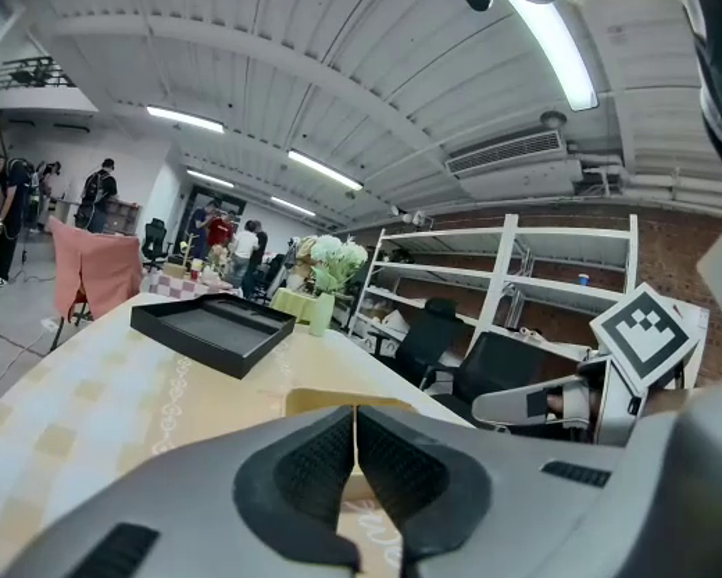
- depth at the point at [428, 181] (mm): 2930
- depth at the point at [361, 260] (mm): 554
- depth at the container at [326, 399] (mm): 213
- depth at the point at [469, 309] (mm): 2270
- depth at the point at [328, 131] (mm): 2446
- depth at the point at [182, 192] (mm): 4097
